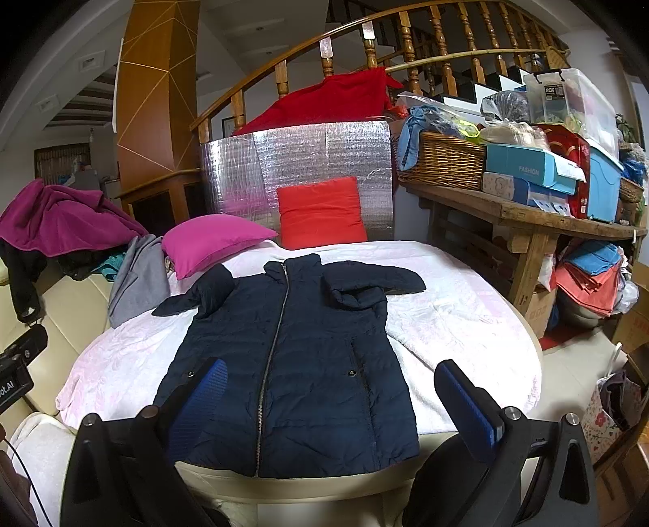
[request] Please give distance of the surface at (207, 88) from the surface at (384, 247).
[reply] ~501.5 centimetres
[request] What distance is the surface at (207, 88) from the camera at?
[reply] ~325.0 centimetres
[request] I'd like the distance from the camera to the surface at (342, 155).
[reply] ~116.2 centimetres
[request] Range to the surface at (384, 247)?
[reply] ~99.1 centimetres
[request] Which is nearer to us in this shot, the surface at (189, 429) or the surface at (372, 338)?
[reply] the surface at (189, 429)
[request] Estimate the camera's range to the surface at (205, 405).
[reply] ~8.8 centimetres
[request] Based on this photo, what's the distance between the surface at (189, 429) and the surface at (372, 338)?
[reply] ~41.8 centimetres
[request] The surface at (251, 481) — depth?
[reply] ~26.6 centimetres
